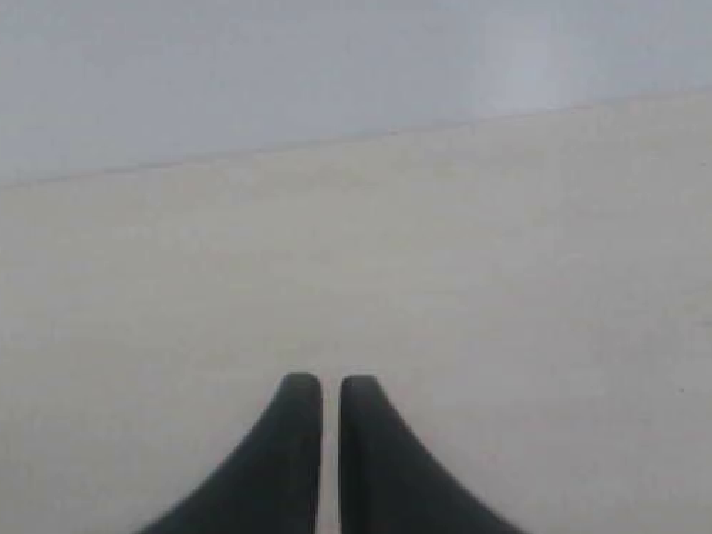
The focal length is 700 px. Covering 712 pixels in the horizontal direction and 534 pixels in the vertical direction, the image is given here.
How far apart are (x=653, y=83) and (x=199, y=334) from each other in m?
0.423

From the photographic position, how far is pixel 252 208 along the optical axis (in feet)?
1.789

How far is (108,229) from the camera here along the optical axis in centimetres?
55.3

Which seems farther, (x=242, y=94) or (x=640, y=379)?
(x=242, y=94)

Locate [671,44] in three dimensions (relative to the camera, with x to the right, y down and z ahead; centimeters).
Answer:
(25.2, -17.8, 57.0)

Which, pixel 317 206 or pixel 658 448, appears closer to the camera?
pixel 658 448

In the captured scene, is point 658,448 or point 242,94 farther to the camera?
point 242,94

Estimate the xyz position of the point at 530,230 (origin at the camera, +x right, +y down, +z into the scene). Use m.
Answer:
(0.115, -0.024, 0.462)

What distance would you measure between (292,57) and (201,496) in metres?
0.522

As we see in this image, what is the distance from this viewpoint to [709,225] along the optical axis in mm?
437

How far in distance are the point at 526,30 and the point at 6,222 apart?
457 mm

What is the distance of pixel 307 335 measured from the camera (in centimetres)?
40.8

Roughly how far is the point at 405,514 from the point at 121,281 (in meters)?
0.446

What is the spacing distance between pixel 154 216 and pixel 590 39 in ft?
1.231

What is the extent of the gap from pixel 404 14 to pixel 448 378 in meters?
0.312

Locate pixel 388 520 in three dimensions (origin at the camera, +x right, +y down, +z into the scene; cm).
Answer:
(0.3, 2.6, 7.2)

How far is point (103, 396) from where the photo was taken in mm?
392

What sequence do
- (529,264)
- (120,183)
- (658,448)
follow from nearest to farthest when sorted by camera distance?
1. (658,448)
2. (529,264)
3. (120,183)

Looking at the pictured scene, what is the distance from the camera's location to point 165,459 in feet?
1.142

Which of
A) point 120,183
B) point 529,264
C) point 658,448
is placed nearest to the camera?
point 658,448

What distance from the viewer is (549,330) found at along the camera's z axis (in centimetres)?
38.2

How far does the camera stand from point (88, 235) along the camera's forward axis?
54.9cm

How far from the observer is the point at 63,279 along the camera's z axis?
0.502m
